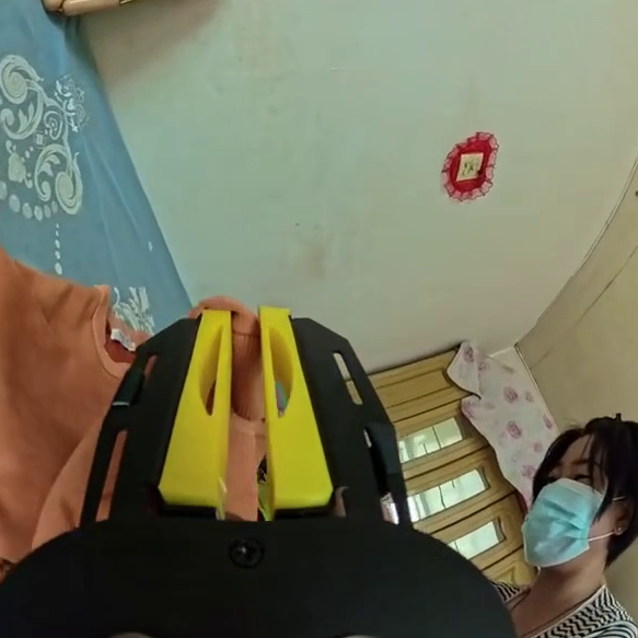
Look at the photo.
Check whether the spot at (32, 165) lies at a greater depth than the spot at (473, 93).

No

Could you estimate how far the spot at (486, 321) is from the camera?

Close to 83.5 inches.

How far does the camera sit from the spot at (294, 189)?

That's 33.8 inches.

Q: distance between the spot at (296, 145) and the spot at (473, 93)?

Around 23.7 inches.

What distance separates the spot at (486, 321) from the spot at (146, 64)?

92.9 inches

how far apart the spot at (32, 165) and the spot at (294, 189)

28.1 inches

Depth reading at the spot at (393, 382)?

Depth: 84.3 inches.

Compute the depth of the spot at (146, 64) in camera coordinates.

Maybe 17.5 inches.

